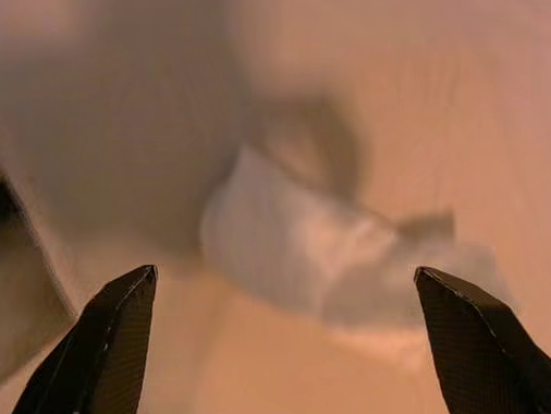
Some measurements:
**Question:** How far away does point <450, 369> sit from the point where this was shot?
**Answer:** 93 millimeters.

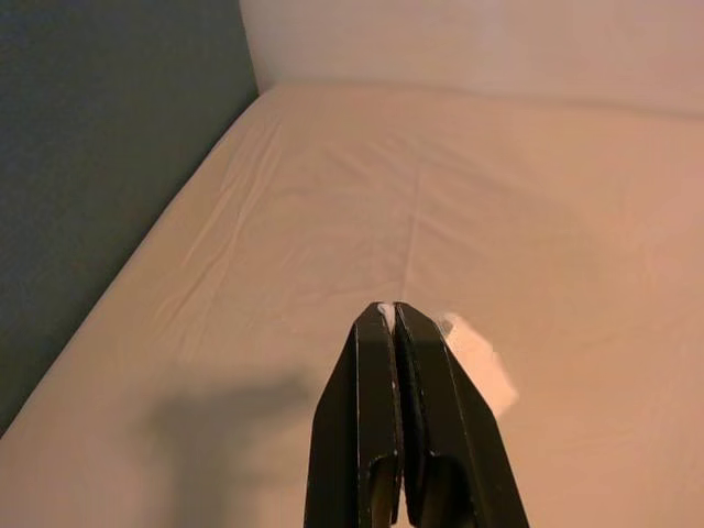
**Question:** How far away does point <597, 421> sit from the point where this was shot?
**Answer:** 401 millimeters.

